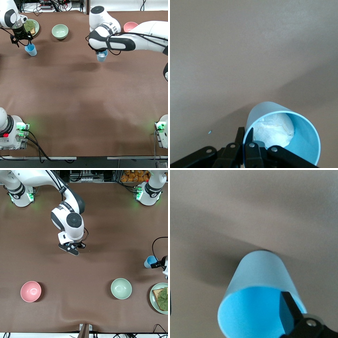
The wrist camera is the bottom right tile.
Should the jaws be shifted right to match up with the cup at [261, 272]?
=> yes
